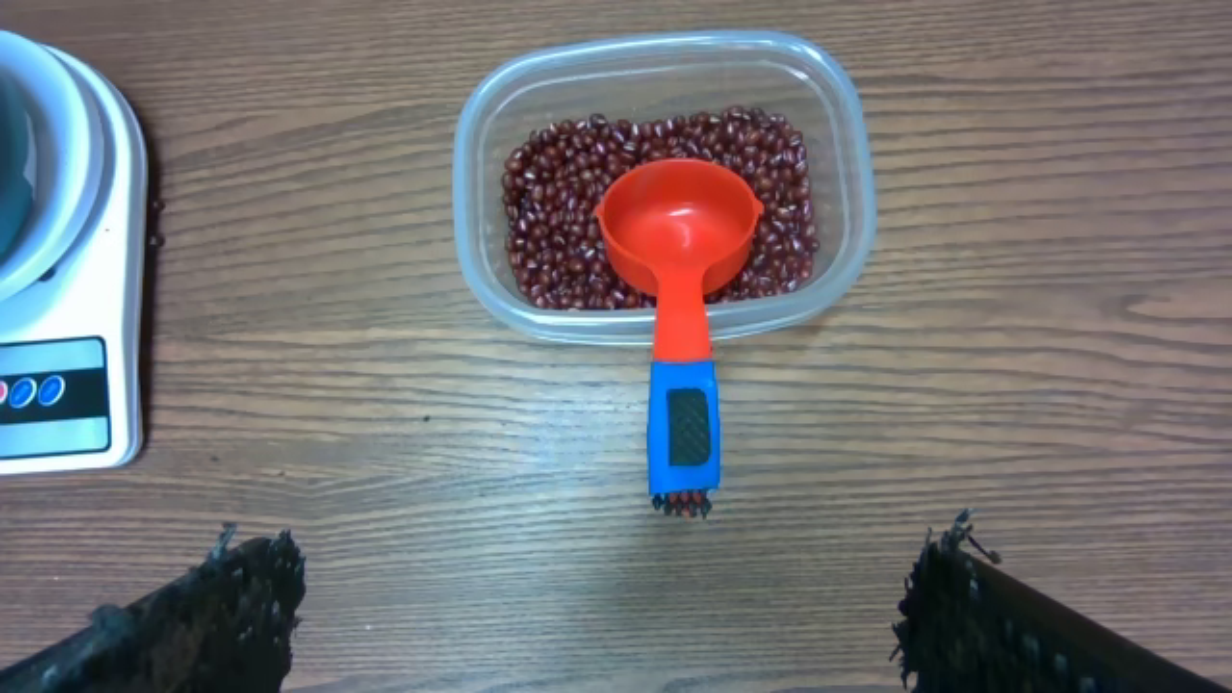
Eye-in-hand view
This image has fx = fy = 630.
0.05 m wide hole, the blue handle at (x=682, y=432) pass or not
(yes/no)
Yes
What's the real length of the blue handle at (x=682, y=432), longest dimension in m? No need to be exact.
around 0.04 m
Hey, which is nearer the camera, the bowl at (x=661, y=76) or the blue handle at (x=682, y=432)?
Pretty sure it's the blue handle.
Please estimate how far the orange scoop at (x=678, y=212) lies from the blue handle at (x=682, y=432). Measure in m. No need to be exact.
Just about 0.12 m.
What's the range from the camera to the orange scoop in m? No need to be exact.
Approximately 0.28 m.
